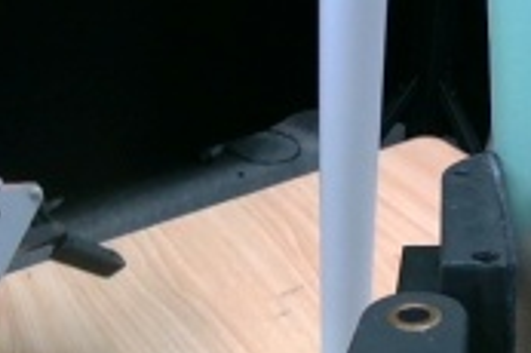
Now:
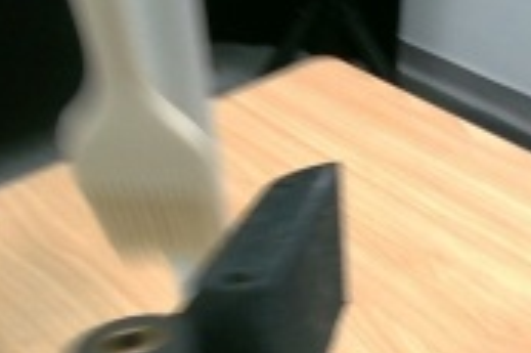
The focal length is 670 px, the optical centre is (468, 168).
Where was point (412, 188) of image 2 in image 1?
hidden
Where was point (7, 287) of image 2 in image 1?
[139, 319]
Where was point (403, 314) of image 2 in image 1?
out of view
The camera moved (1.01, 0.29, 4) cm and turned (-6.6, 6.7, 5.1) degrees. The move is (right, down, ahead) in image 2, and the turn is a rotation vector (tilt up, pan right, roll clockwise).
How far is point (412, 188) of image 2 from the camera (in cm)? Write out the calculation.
Match in image 1: hidden, so can't triangulate
Estimated depth ≈ 56.8 cm
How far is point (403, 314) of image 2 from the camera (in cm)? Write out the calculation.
Match in image 1: out of view, so can't triangulate
Estimated depth ≈ 45.3 cm
